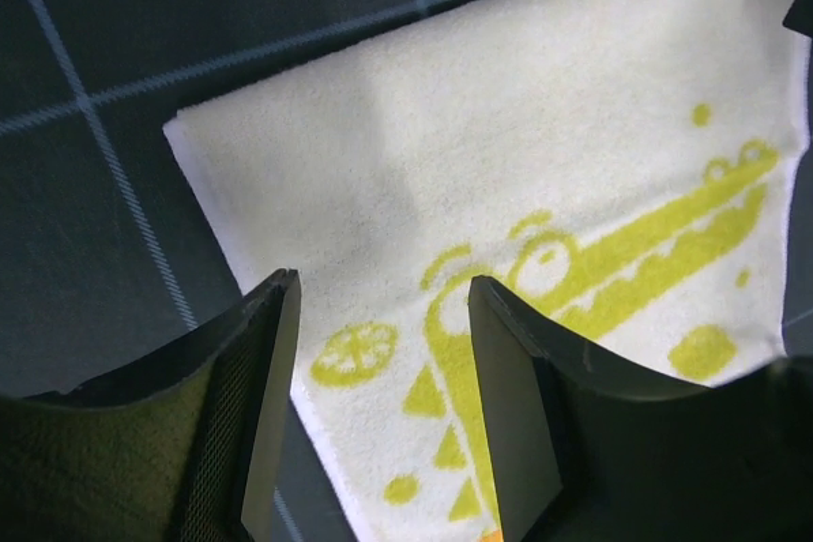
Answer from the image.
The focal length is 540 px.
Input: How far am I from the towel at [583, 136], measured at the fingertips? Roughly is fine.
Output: 11 centimetres.
